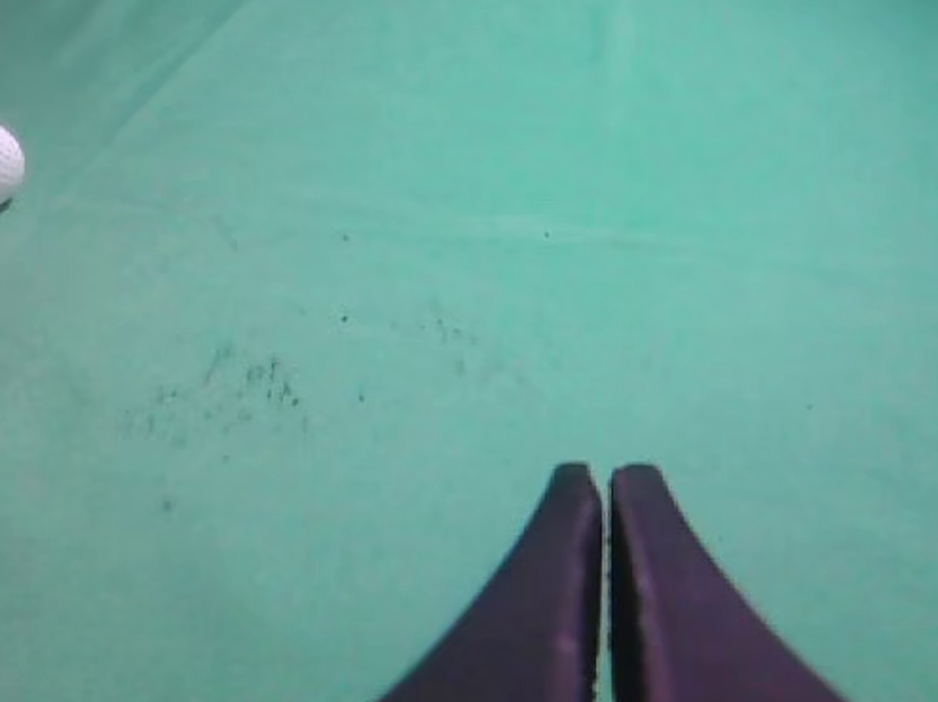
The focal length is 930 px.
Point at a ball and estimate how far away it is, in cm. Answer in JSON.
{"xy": [8, 156], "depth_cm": 40.5}
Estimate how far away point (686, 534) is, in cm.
9.6
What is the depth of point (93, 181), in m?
0.434
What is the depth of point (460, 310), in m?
0.364
